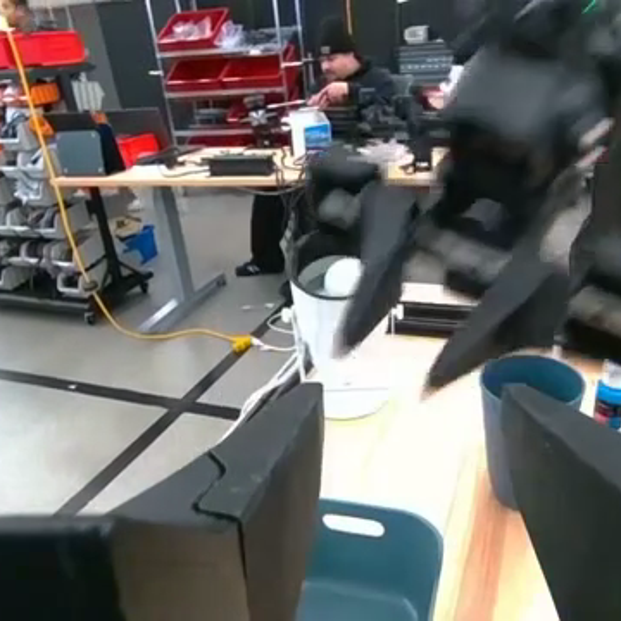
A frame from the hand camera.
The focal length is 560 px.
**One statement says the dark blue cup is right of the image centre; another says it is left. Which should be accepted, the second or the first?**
the first

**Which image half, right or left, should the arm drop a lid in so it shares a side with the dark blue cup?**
right

